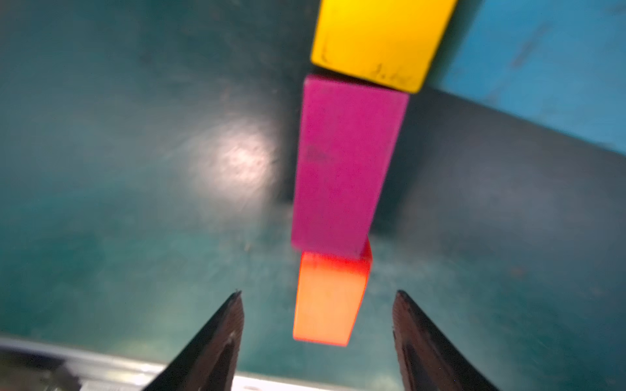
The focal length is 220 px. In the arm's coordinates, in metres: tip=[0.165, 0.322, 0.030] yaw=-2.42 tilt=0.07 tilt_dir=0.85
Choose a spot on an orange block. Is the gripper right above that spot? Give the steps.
Orange block: at (333, 277)
Going straight down, the gripper lands at: (315, 292)
Error right in the image ≈ 0.009 m
Error up in the image ≈ 0.010 m
Image right, in the arm's axes = (cos(yaw), sin(yaw)) = (cos(-2.42), sin(-2.42)) = (-0.751, -0.661)
Image up, in the arm's axes = (-sin(yaw), cos(yaw)) = (0.661, -0.751)
Move = error right · image right + error up · image up = 0.009 · (-0.751, -0.661) + 0.010 · (0.661, -0.751) = (0.000, -0.013) m
Goal = tip + move = (0.165, 0.322) + (0.000, -0.013) = (0.165, 0.309) m
Distance to move = √(0.000² + (-0.013)²) = 0.013 m
Lined up (within 0.02 m)? 0.013 < 0.02, so yes
